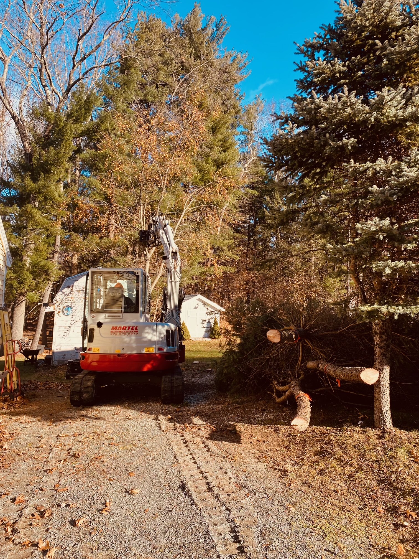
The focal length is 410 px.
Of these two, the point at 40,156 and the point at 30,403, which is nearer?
the point at 30,403

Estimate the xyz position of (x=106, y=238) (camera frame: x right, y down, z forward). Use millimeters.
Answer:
(-4666, -1840, 18578)

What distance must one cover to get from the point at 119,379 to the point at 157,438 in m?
2.63

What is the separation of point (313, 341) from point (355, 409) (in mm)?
1413

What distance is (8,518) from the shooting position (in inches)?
152

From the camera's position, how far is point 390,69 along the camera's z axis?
577 centimetres

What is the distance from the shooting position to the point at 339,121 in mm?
5730

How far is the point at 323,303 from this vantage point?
8375 mm

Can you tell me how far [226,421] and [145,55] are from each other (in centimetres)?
2263

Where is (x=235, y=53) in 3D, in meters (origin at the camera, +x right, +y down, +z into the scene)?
(1.97, -17.32, 31.45)

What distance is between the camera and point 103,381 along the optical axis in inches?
360

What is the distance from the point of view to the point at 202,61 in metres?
27.7

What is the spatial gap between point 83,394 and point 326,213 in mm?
6092

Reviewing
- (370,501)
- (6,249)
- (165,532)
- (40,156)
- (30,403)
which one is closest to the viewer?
(165,532)

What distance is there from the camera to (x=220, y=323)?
30.4 m

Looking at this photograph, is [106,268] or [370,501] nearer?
[370,501]

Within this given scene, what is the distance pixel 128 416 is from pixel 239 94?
98.5ft

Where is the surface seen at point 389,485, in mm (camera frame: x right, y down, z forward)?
(2024, 2314, 4609)

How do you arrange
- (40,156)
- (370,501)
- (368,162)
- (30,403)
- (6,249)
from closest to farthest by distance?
(370,501) → (368,162) → (30,403) → (6,249) → (40,156)

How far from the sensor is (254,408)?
848 cm

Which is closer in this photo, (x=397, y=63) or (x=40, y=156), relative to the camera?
(x=397, y=63)

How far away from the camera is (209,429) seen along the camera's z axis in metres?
7.10

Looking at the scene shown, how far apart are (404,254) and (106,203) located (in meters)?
15.6
